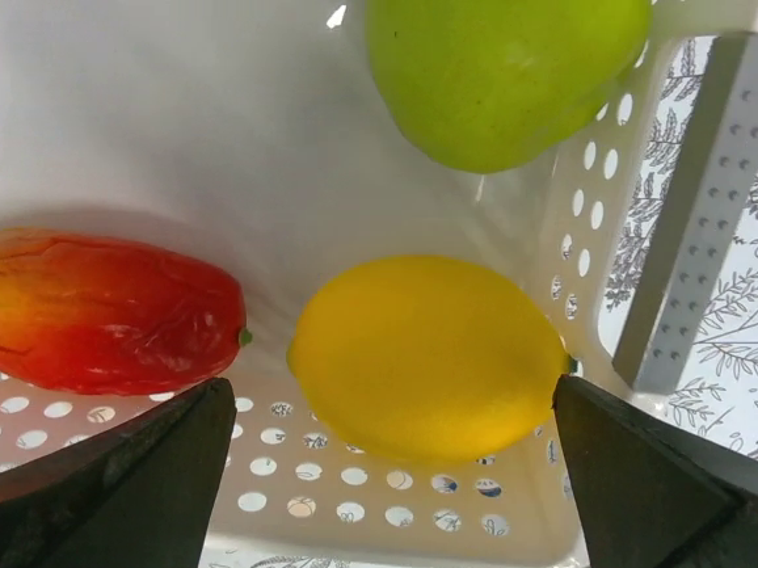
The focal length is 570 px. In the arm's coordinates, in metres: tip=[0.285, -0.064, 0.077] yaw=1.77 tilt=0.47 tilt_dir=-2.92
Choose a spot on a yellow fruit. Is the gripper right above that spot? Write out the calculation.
Yellow fruit: pixel (426, 357)
Going straight down, the gripper lands at: (393, 373)
Gap right in the picture ~ 0.008 m
Gap up in the picture ~ 0.005 m
Picture right, in the arm's axes = (cos(yaw), sin(yaw)) = (cos(1.77), sin(1.77)) = (-0.198, 0.980)
Picture up, in the arm's axes = (-sin(yaw), cos(yaw)) = (-0.980, -0.198)
Move = gap right * picture right + gap up * picture up = 0.008 * (-0.198, 0.980) + 0.005 * (-0.980, -0.198) = (-0.006, 0.007) m
Target = tip + move = (0.285, -0.064) + (-0.006, 0.007) = (0.279, -0.057) m
Length of the move = sqrt((-0.006)**2 + 0.007**2) = 0.009 m
Lined up (within 0.02 m)? 0.009 < 0.02, so yes
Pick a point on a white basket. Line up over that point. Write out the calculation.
White basket: pixel (60, 112)
Going straight down, the gripper lands at: (393, 373)
Gap right in the picture ~ -0.112 m
Gap up in the picture ~ 0.067 m
Picture right, in the arm's axes = (cos(yaw), sin(yaw)) = (cos(1.77), sin(1.77)) = (-0.198, 0.980)
Picture up, in the arm's axes = (-sin(yaw), cos(yaw)) = (-0.980, -0.198)
Move = gap right * picture right + gap up * picture up = -0.112 * (-0.198, 0.980) + 0.067 * (-0.980, -0.198) = (-0.043, -0.123) m
Target = tip + move = (0.285, -0.064) + (-0.043, -0.123) = (0.242, -0.187) m
Length of the move = sqrt((-0.043)**2 + (-0.123)**2) = 0.130 m
Lined up to begin with (within 0.02 m)? 0.130 >= 0.02, so no
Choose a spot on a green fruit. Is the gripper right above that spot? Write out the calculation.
Green fruit: pixel (496, 71)
Going straight down, the gripper lands at: (393, 373)
Gap right in the picture ~ 0.023 m
Gap up in the picture ~ 0.077 m
Picture right, in the arm's axes = (cos(yaw), sin(yaw)) = (cos(1.77), sin(1.77)) = (-0.198, 0.980)
Picture up, in the arm's axes = (-sin(yaw), cos(yaw)) = (-0.980, -0.198)
Move = gap right * picture right + gap up * picture up = 0.023 * (-0.198, 0.980) + 0.077 * (-0.980, -0.198) = (-0.080, 0.007) m
Target = tip + move = (0.285, -0.064) + (-0.080, 0.007) = (0.205, -0.057) m
Length of the move = sqrt((-0.080)**2 + 0.007**2) = 0.080 m
Lined up (within 0.02 m)? 0.080 >= 0.02, so no
